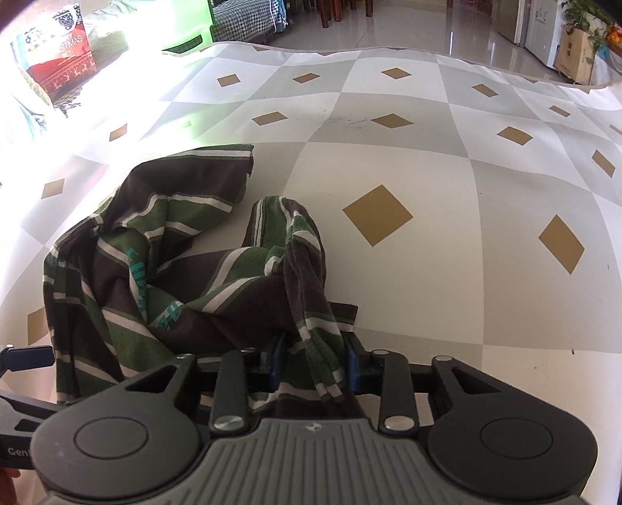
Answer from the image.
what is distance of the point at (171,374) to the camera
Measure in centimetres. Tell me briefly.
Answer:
8 cm.
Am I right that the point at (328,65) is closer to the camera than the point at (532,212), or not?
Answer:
no
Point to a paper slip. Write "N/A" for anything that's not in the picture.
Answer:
N/A
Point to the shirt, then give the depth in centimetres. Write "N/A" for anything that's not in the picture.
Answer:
(175,272), 19 cm
